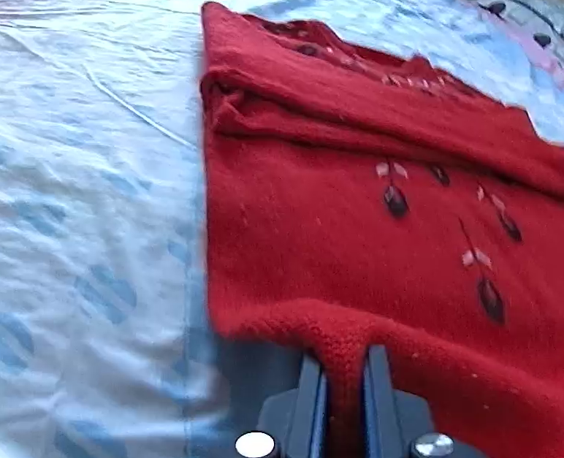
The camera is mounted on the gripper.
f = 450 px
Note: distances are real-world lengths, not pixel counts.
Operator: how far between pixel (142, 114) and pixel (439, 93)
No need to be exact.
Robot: About 33 cm
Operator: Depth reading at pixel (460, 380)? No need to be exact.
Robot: About 13 cm
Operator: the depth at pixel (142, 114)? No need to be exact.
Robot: About 29 cm
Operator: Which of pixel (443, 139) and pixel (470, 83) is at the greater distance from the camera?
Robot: Pixel (470, 83)
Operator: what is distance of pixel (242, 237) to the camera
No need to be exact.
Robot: About 22 cm
